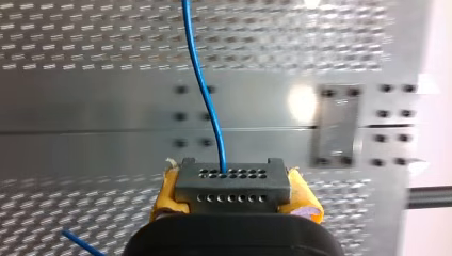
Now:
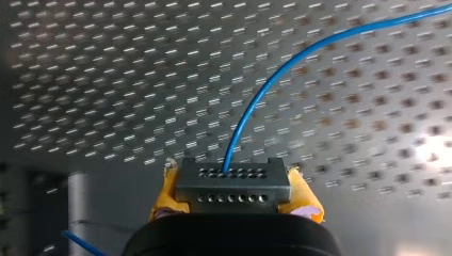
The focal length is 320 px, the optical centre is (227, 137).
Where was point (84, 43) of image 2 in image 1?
out of view
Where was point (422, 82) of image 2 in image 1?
out of view
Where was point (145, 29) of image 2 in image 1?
out of view
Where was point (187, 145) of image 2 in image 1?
out of view
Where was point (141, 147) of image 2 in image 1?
out of view
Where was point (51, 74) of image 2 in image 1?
out of view
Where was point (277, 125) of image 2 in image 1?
out of view
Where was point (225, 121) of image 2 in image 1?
out of view
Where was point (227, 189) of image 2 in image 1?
moved
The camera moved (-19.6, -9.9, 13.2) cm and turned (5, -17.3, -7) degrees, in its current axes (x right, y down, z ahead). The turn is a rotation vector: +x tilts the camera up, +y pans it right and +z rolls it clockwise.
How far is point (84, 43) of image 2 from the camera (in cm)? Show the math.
Match in image 1: out of view, so can't triangulate
Estimated depth ≈ 29.7 cm
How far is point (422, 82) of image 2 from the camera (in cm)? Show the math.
Match in image 1: out of view, so can't triangulate
Estimated depth ≈ 24.3 cm
